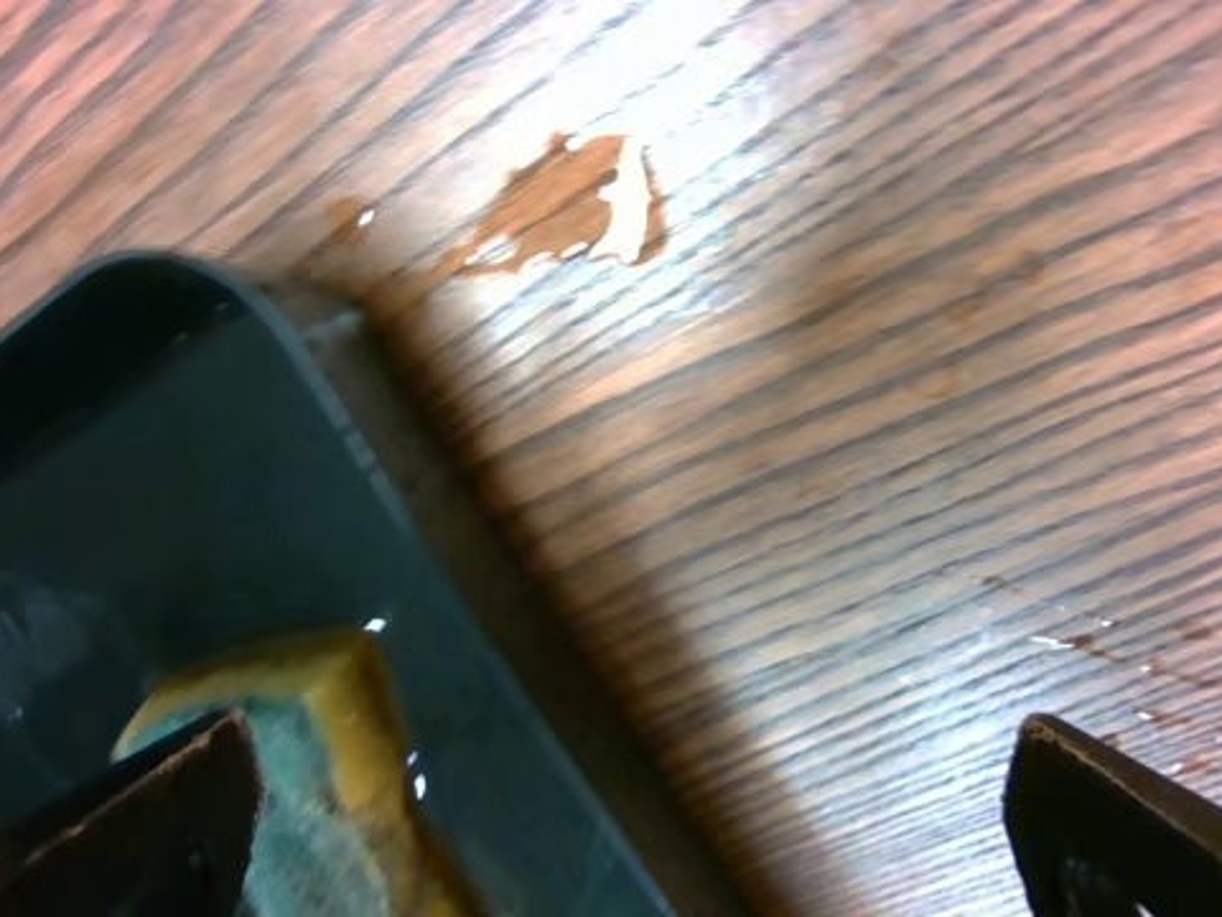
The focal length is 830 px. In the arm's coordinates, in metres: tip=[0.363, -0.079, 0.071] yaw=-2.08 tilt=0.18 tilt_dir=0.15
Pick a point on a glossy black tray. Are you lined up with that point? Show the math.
Glossy black tray: at (52, 434)
Going straight down, the gripper lands at: (674, 519)
Offset right in the image ≈ -0.132 m
Offset up in the image ≈ 0.015 m
Image right, in the arm's axes = (cos(yaw), sin(yaw)) = (cos(-2.08), sin(-2.08)) = (-0.487, -0.873)
Image up, in the arm's axes = (-sin(yaw), cos(yaw)) = (0.873, -0.487)
Move = offset right × image right + offset up × image up = -0.132 × (-0.487, -0.873) + 0.015 × (0.873, -0.487) = (0.077, 0.108) m
Goal = tip + move = (0.363, -0.079) + (0.077, 0.108) = (0.440, 0.029) m
Length of the move = √(0.077² + 0.108²) = 0.133 m
Lined up (within 0.02 m)? 0.133 ≥ 0.02, so no
